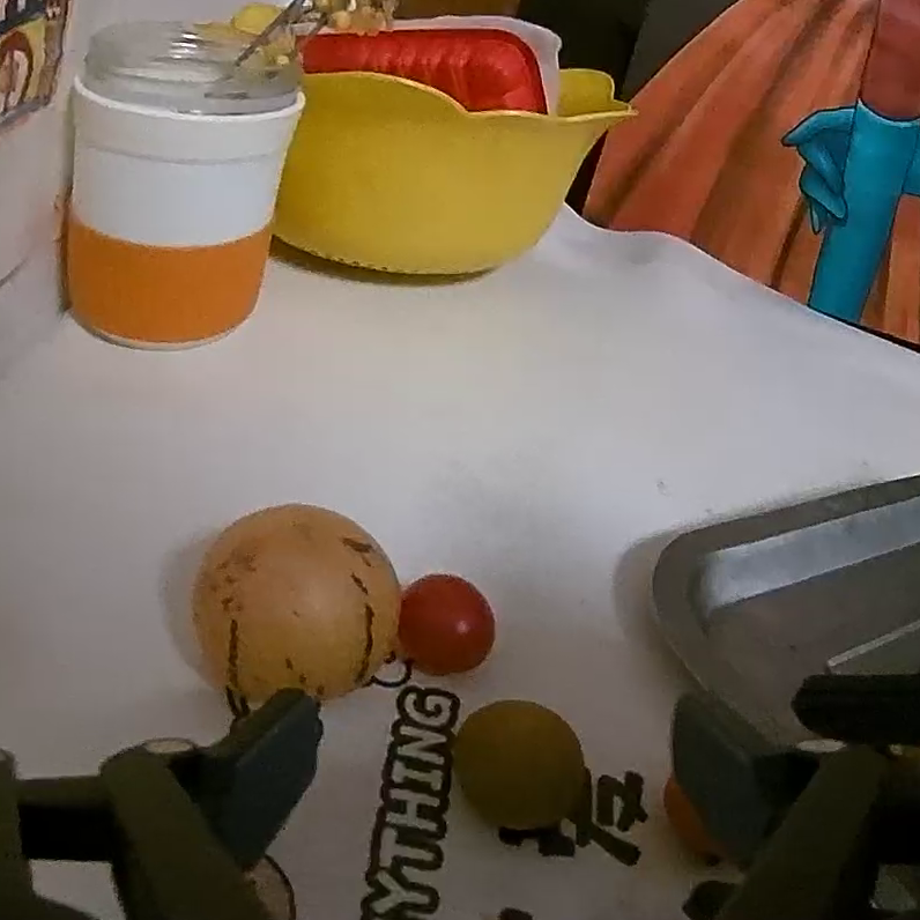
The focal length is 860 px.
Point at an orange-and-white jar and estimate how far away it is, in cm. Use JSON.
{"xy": [182, 138], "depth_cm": 24.3}
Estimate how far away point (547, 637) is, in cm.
23.1
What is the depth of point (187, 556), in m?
0.22
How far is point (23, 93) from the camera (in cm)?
21.5
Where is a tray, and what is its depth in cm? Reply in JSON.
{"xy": [893, 576], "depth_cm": 29.1}
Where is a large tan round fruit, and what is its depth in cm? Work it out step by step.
Position in the image: (297, 596)
Opposite edges: (193, 611), (400, 595)
Apparent size = √((400 - 193)² + (611 - 595)²) = 208 px
True size ≈ 4.6 cm
Depth = focal length × true size / apparent size = 860 × 4.6 / 208 = 19.0 cm
